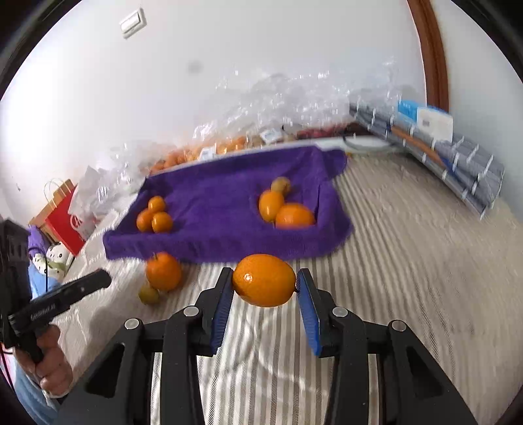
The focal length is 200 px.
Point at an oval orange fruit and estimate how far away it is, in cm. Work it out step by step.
Pixel: (264, 280)
Edges: (233, 278), (294, 284)
Span in the image = sqrt((294 - 233)^2 + (284 - 278)^2) = 61 px
Physical span ≈ 3.5 cm
Depth = focal length * physical span / span in the image = 200 * 3.5 / 61 = 11.5 cm
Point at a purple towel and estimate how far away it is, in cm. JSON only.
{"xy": [225, 203], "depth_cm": 29.9}
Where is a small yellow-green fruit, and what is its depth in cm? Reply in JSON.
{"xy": [149, 295], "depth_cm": 18.7}
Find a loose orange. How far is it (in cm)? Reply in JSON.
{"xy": [163, 271], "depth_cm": 19.0}
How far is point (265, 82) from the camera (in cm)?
41.1
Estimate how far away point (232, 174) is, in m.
0.363
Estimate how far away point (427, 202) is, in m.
0.206
